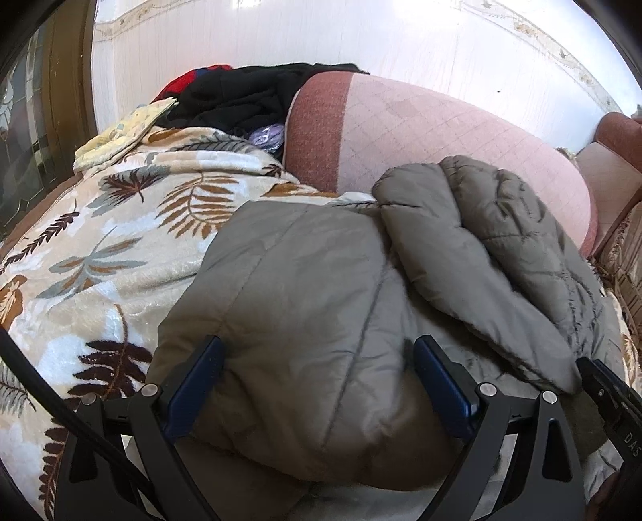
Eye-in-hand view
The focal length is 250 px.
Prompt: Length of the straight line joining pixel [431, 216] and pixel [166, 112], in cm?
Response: Somewhere around 59.8 centimeters.

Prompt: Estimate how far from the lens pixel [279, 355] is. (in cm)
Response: Roughly 10.1 centimeters from the viewpoint.

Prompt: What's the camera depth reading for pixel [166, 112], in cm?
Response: Around 40.3 centimeters.

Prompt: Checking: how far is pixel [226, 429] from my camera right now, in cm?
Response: 8.6 centimeters from the camera.

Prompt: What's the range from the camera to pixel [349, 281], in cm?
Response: 12.6 centimeters.

